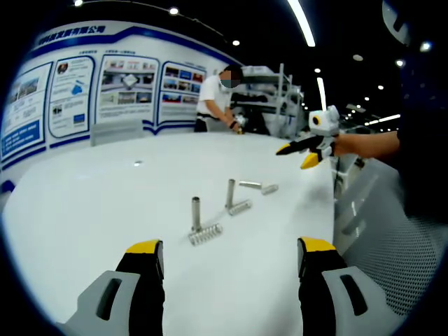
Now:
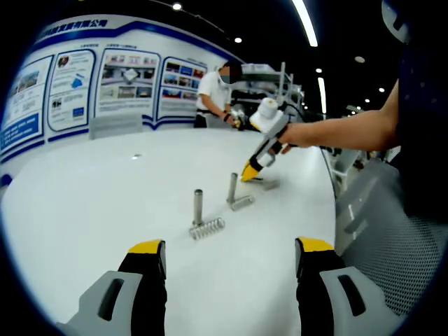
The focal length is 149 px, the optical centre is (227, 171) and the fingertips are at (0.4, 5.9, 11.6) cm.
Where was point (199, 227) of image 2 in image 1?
[198, 232]
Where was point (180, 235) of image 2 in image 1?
[179, 240]
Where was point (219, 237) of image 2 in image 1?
[217, 241]
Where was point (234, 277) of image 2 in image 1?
[232, 280]
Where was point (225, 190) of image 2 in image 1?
[223, 196]
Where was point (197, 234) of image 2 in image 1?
[195, 239]
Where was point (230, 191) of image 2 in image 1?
[228, 197]
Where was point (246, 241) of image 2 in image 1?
[243, 245]
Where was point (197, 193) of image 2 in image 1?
[195, 200]
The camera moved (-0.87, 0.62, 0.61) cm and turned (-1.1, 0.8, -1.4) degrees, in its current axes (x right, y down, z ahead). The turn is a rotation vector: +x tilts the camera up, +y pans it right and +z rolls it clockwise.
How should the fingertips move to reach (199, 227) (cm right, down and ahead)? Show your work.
Match in image 1: (198, 232)
Lens distortion: small
Corrected for the turn = (198, 232) rotated by (1.1, -0.8, 1.4) degrees = (195, 228)
Shift in x = 195 − 199 = -4 px, too small to triangulate
Depth by eye ≈ 19.8 cm
Right of the camera ≈ -4.0 cm
Down from the camera ≈ 7.9 cm
Offset = (right, down, depth) − fingertips = (-4.0, 7.9, 19.8) − (0.4, 5.9, 11.6) = (-4.4, 2.0, 8.2) cm
Between the fingers? no
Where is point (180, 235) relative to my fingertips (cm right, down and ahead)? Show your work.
Match in image 1: (179, 240)
Lens distortion: too large to triangulate
Depth by eye ≈ 18.5 cm
Right of the camera ≈ -6.5 cm
Down from the camera ≈ 8.9 cm
Offset = (right, down, depth) − fingertips = (-6.5, 8.9, 18.5) − (0.4, 5.9, 11.6) = (-6.9, 3.0, 6.9) cm
Between the fingers? no
